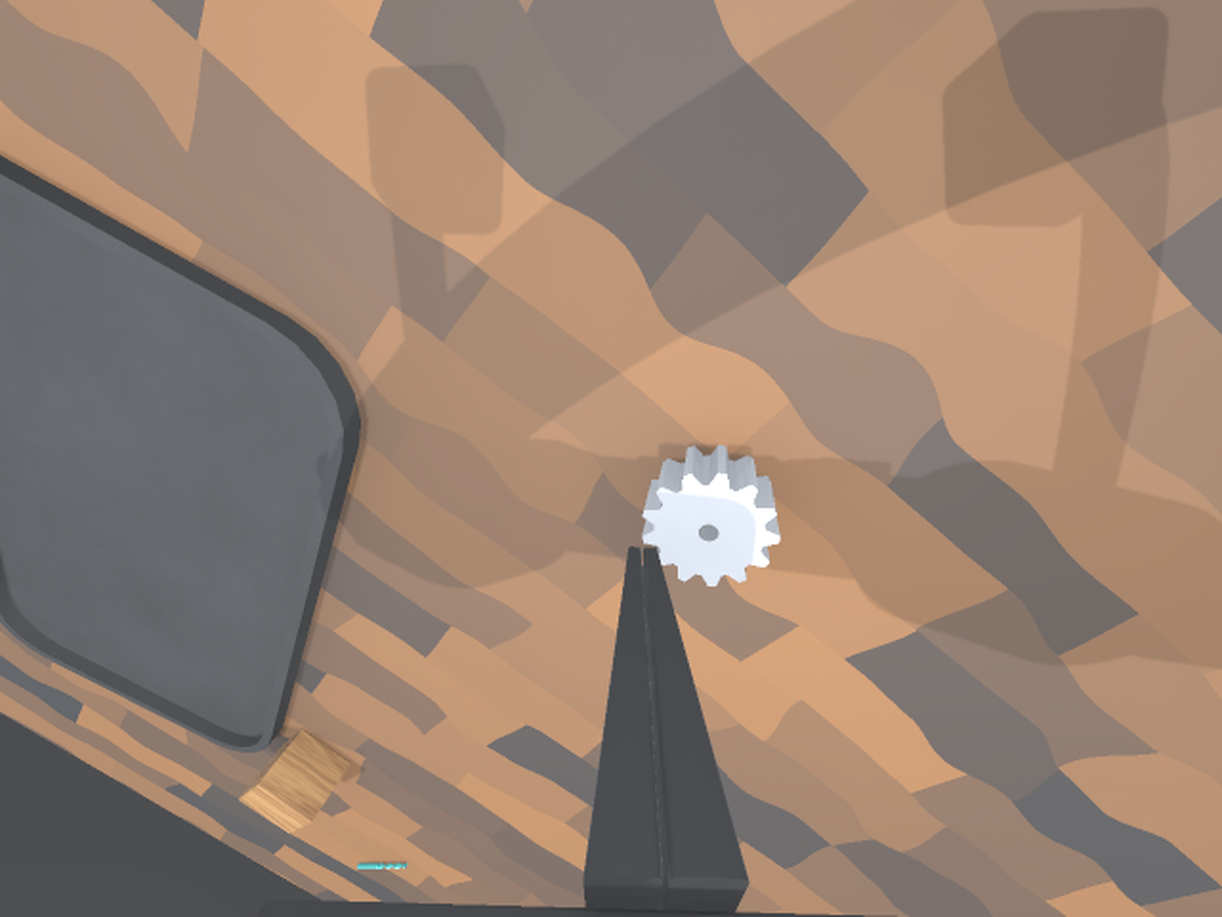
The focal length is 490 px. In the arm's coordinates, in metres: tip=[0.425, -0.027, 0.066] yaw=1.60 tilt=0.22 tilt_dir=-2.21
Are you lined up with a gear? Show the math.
Gear: pixel (711, 507)
Spot straight below the gripper: (660, 476)
Gap right in the picture ≈ 0.019 m
Gap up in the picture ≈ 0.002 m
Picture right, in the arm's axes = (cos(yaw), sin(yaw)) = (cos(1.60), sin(1.60)) = (-0.029, 1.000)
Picture up, in the arm's axes = (-sin(yaw), cos(yaw)) = (-1.000, -0.029)
Move = gap right * picture right + gap up * picture up = 0.019 * (-0.029, 1.000) + 0.002 * (-1.000, -0.029) = (-0.003, 0.019) m
New position = tip + move = (0.425, -0.027) + (-0.003, 0.019) = (0.422, -0.008) m
Distance to move = sqrt((-0.003)^2 + 0.019^2) = 0.019 m
Lined up (within 0.02 m)? 0.019 < 0.02, so yes
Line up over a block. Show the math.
Block: pixel (294, 782)
Spot straight below the gripper: (660, 476)
Gap right in the picture ≈ -0.204 m
Gap up in the picture ≈ -0.217 m
Picture right, in the arm's axes = (cos(yaw), sin(yaw)) = (cos(1.60), sin(1.60)) = (-0.029, 1.000)
Picture up, in the arm's axes = (-sin(yaw), cos(yaw)) = (-1.000, -0.029)
Move = gap right * picture right + gap up * picture up = -0.204 * (-0.029, 1.000) + (-0.217) * (-1.000, -0.029) = (0.223, -0.198) m
New position = tip + move = (0.425, -0.027) + (0.223, -0.198) = (0.648, -0.225) m
Distance to move = sqrt(0.223^2 + (-0.198)^2) = 0.298 m
Lined up before the move (within 0.02 m)? 0.298 >= 0.02, so no
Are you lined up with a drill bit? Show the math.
Drill bit: pixel (380, 866)
Spot straight below the gripper: (660, 476)
Gap right in the picture ≈ -0.195 m
Gap up in the picture ≈ -0.359 m
Picture right, in the arm's axes = (cos(yaw), sin(yaw)) = (cos(1.60), sin(1.60)) = (-0.029, 1.000)
Picture up, in the arm's axes = (-sin(yaw), cos(yaw)) = (-1.000, -0.029)
Move = gap right * picture right + gap up * picture up = -0.195 * (-0.029, 1.000) + (-0.359) * (-1.000, -0.029) = (0.365, -0.185) m
New position = tip + move = (0.425, -0.027) + (0.365, -0.185) = (0.790, -0.212) m
Distance to move = sqrt(0.365^2 + (-0.185)^2) = 0.409 m
Lined up (within 0.02 m)? 0.409 >= 0.02, so no
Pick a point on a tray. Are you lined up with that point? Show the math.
Tray: pixel (161, 469)
Spot straight below the gripper: (660, 476)
Gap right in the picture ≈ -0.229 m
Gap up in the picture ≈ -0.020 m
Picture right, in the arm's axes = (cos(yaw), sin(yaw)) = (cos(1.60), sin(1.60)) = (-0.029, 1.000)
Picture up, in the arm's axes = (-sin(yaw), cos(yaw)) = (-1.000, -0.029)
Move = gap right * picture right + gap up * picture up = -0.229 * (-0.029, 1.000) + (-0.020) * (-1.000, -0.029) = (0.027, -0.228) m
New position = tip + move = (0.425, -0.027) + (0.027, -0.228) = (0.452, -0.255) m
Distance to move = sqrt(0.027^2 + (-0.228)^2) = 0.230 m
Lined up (within 0.02 m)? 0.230 >= 0.02, so no
